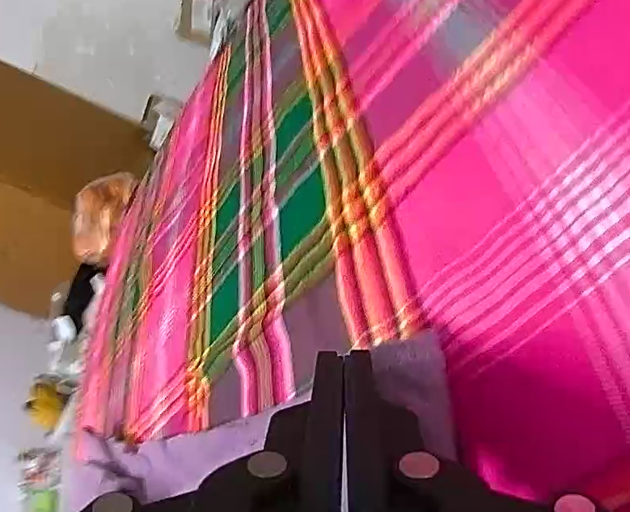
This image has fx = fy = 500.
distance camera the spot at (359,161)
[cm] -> 22.9 cm
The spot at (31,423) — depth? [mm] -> 1744 mm
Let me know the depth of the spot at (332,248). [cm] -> 21.7 cm
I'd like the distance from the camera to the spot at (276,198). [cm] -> 29.0 cm
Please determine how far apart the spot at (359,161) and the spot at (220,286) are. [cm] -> 13.3 cm
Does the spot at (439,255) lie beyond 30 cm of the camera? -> no
